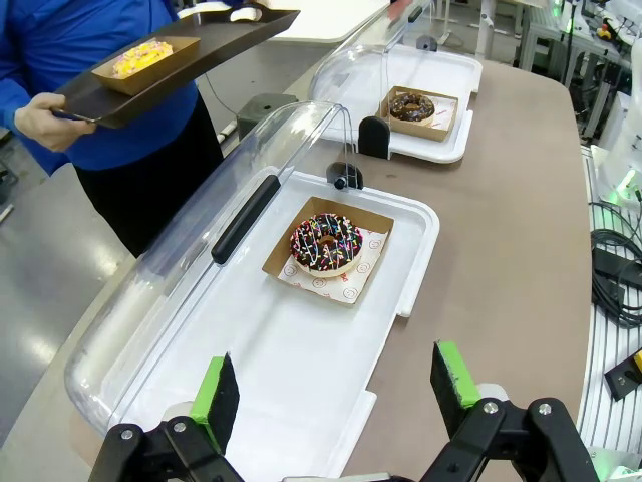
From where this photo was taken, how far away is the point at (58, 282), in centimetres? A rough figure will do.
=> ~167 centimetres.
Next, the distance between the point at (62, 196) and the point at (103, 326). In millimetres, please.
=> ~2514 millimetres.
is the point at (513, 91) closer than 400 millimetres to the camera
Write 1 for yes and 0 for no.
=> 0
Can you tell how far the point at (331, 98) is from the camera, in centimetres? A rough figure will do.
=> ~59 centimetres.
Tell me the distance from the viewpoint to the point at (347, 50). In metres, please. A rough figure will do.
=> ~0.53 metres.
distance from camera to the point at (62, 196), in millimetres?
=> ~2118 millimetres.
